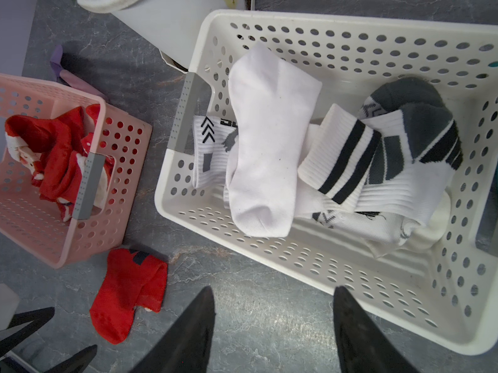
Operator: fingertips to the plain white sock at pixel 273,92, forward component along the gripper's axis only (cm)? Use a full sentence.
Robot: Measured along the approach axis, the fingertips are short of the plain white sock at pixel 273,92 by 15.2cm.
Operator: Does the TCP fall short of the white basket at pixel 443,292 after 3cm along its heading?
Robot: Yes
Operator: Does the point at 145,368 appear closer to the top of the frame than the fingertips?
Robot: No.
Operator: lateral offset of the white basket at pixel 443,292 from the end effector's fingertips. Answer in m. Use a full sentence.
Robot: The lateral move that lines the hand up with the white basket at pixel 443,292 is 0.147m to the right.
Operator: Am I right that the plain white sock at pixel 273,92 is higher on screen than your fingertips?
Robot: Yes.
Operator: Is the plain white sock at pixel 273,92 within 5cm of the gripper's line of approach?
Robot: No
